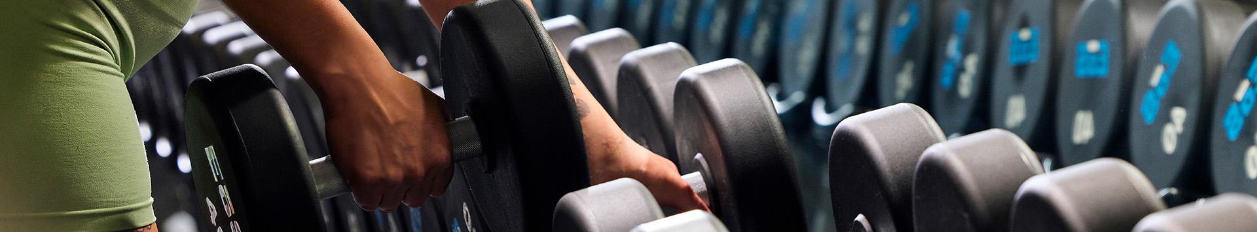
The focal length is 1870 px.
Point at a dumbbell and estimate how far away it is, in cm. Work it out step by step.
Location: (651, 95)
Edges: (647, 148), (655, 46)
Size in the image = √((655 - 647)² + (148 - 46)²) = 102 px
True size ≈ 12.0 cm
Depth = focal length · true size / size in the image = 1870 · 12.0 / 102 = 220.0 cm
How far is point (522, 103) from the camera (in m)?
1.825
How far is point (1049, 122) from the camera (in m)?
2.751
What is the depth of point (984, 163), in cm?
174.2
